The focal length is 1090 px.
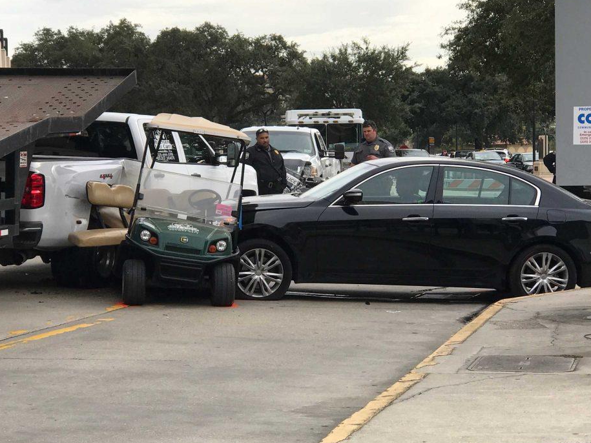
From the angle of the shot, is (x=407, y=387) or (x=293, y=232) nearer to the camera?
(x=407, y=387)

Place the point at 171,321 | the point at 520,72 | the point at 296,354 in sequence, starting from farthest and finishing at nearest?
the point at 520,72 > the point at 171,321 > the point at 296,354

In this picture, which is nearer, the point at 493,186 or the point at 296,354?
the point at 296,354

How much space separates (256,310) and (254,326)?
1.07 m

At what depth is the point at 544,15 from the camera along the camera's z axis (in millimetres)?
32405

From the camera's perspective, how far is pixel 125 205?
1292cm

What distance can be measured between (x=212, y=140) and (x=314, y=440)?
24.8 ft

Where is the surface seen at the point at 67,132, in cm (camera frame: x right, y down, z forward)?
(-243, -95, 1158)

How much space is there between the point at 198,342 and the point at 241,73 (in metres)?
69.8

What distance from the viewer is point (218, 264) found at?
39.0 ft

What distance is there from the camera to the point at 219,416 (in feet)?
22.9

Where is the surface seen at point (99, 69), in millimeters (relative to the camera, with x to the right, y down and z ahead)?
(-2432, -1885, 13499)

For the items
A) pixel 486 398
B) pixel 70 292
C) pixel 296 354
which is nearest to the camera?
pixel 486 398

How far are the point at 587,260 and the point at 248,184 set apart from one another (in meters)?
5.45

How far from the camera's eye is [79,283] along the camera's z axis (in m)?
13.6

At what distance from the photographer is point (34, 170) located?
12.3m

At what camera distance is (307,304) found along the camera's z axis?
12.6 meters

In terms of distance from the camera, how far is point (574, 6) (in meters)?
9.91

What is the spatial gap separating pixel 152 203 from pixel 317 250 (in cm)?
194

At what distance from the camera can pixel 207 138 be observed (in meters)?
13.6

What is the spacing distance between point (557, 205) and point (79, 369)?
638cm

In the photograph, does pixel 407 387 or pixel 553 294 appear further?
pixel 553 294

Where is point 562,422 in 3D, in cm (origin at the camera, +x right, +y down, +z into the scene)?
(155, 116, 640)
